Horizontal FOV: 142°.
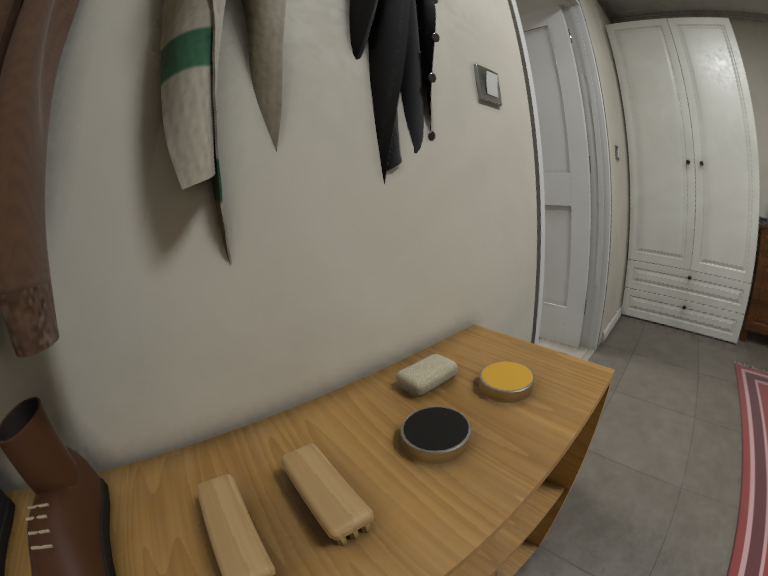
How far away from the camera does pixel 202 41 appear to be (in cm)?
21.0

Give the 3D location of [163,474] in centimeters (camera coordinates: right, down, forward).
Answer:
(-28.0, 23.7, 27.3)

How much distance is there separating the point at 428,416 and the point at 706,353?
2.118 m

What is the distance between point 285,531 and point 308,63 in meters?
0.555

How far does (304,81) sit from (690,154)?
7.482 feet

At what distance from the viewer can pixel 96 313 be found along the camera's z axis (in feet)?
0.810

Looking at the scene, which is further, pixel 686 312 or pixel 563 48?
pixel 686 312

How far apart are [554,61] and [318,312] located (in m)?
1.806

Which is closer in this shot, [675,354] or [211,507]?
[211,507]

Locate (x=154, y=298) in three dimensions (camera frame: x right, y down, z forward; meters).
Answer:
(-0.266, 0.012, 0.291)

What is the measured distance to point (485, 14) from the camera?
52.3 centimetres

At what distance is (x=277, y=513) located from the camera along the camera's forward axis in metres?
0.245

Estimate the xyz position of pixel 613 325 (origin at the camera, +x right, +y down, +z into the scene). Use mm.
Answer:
(1585, 259, 1727)

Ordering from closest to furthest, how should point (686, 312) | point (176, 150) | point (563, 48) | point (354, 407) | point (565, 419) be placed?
1. point (176, 150)
2. point (565, 419)
3. point (354, 407)
4. point (563, 48)
5. point (686, 312)

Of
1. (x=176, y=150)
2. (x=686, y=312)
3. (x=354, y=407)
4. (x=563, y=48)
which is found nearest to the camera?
(x=176, y=150)

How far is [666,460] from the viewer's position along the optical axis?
0.677m

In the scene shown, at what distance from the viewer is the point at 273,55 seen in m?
0.291

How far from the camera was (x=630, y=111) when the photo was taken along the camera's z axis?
1.392 m

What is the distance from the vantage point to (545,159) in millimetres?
1467

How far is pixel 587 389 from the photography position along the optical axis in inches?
14.80

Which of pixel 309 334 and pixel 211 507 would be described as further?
pixel 309 334

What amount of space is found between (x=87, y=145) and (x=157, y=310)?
0.215 meters

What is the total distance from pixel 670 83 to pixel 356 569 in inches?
102.49
